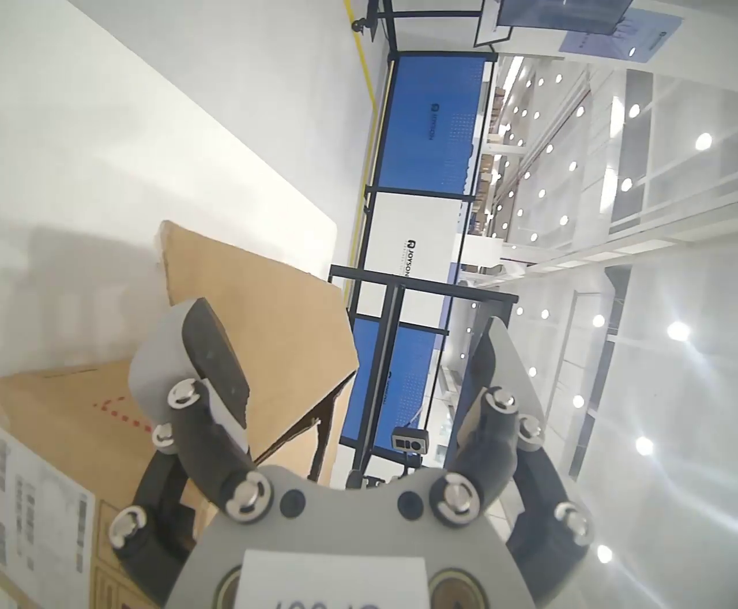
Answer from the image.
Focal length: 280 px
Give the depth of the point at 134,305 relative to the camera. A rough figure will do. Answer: 0.2m
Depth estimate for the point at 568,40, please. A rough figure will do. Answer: 2.2m
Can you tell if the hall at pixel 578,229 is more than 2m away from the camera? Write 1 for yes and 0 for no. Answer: 1
